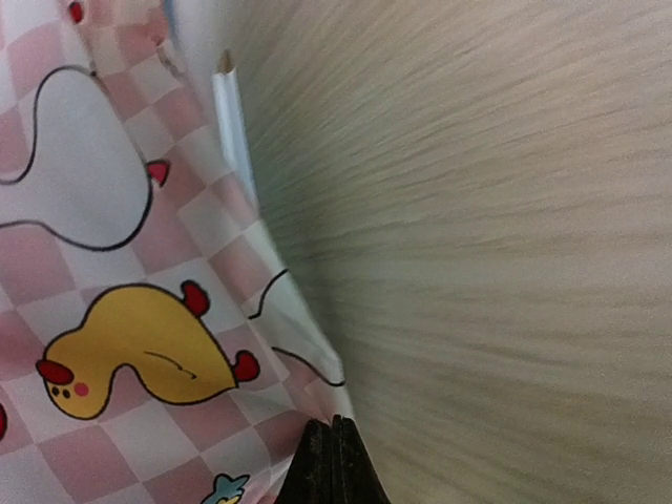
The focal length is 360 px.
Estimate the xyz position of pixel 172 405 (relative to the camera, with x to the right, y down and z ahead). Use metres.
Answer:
(-0.041, 0.040, 0.083)

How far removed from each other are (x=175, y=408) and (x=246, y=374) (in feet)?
0.073

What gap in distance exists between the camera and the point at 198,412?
8.6 cm

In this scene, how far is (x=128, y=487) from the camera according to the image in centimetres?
6.5

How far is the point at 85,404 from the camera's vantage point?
2.73 inches

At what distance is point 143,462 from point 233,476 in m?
0.025

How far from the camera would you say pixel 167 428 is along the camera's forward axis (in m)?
0.079

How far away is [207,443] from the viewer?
0.083 metres

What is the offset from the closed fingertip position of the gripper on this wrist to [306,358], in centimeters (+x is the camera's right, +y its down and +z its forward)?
(-0.8, -1.9, 1.4)

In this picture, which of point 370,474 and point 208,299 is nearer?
point 370,474

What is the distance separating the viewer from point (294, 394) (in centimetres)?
10.1

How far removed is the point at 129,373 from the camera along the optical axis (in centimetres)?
7.9

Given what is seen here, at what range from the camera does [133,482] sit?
0.218ft

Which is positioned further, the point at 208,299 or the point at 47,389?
the point at 208,299

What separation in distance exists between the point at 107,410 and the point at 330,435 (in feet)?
0.185

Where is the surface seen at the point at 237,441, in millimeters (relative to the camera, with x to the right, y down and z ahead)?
(-24, 51, 86)

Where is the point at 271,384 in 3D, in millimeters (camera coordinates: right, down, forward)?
(-16, 38, 98)

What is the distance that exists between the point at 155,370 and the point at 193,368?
0.034 ft

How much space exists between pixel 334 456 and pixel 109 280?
2.80 inches

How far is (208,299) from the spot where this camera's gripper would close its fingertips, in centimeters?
5.1

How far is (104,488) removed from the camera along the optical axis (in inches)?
2.41

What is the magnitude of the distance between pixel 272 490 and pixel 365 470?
37mm

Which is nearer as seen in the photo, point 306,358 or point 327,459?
point 327,459
